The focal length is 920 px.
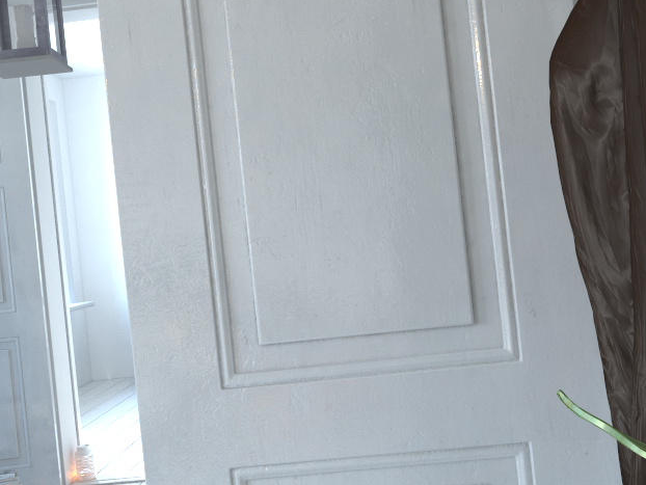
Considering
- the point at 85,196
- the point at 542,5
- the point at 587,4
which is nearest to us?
the point at 587,4

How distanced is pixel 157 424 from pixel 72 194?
24.7ft

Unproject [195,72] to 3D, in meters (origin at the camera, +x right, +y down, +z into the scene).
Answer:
(-0.18, -0.24, 1.30)

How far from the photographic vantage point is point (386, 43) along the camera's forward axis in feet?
4.22

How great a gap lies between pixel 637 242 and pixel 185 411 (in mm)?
677

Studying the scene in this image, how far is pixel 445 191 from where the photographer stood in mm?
1282

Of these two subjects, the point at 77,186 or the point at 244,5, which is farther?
the point at 77,186

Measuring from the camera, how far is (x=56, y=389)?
4492mm

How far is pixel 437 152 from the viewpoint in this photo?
128cm

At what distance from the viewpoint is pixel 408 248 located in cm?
129

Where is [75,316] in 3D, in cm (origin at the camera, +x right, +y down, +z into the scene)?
(-222, 66, 827)

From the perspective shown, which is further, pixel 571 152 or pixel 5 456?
pixel 5 456

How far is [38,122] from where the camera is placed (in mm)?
4610

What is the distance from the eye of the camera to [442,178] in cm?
128

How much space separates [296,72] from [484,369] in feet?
1.61

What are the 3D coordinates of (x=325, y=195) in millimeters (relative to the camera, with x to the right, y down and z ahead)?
(4, -66, 1292)

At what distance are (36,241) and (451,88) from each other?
351 cm

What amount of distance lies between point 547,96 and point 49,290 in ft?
12.1

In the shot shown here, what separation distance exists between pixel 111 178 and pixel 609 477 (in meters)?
7.67

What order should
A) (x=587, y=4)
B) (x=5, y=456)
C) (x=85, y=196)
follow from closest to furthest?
(x=587, y=4)
(x=5, y=456)
(x=85, y=196)

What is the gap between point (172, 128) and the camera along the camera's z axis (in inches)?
51.4

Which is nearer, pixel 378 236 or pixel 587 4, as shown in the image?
pixel 587 4

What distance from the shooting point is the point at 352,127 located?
1.29 metres
